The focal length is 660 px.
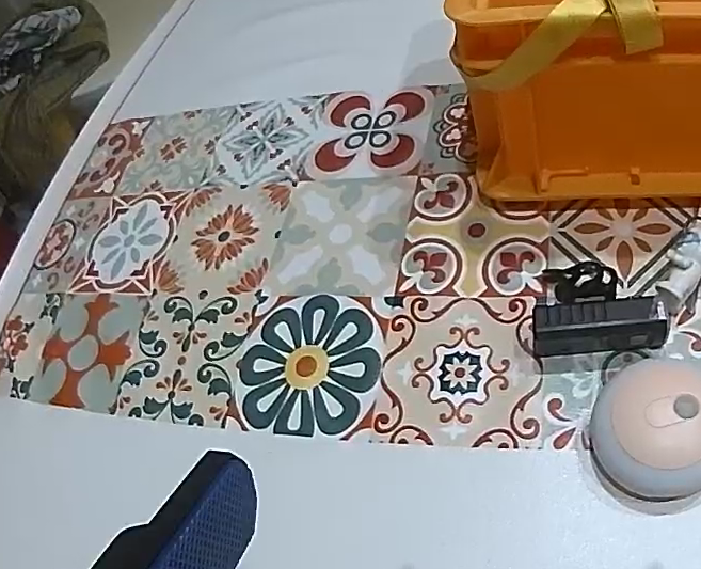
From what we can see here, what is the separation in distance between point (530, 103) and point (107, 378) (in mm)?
327

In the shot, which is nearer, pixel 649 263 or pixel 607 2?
pixel 607 2

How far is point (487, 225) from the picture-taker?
0.408m

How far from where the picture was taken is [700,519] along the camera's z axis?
0.268m

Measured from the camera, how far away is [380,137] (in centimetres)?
48.7

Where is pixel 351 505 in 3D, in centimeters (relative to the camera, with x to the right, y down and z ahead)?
(-0.3, 11.5, 33.2)

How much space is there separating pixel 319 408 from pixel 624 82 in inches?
9.64

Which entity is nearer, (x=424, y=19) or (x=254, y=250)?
(x=254, y=250)

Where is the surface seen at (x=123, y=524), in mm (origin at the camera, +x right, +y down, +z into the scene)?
(-146, 142, 367)

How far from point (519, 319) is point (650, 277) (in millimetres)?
82

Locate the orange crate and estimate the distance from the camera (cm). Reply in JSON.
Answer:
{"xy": [692, 100], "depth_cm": 31.1}

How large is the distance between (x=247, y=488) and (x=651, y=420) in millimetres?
224

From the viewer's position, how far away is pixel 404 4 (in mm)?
595

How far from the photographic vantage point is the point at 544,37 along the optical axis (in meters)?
0.290

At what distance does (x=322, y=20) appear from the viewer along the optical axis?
24.23 inches

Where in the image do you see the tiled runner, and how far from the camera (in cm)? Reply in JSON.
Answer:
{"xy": [276, 282], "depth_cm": 43.3}

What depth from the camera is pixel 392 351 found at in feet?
1.237

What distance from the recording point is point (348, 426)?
0.359m
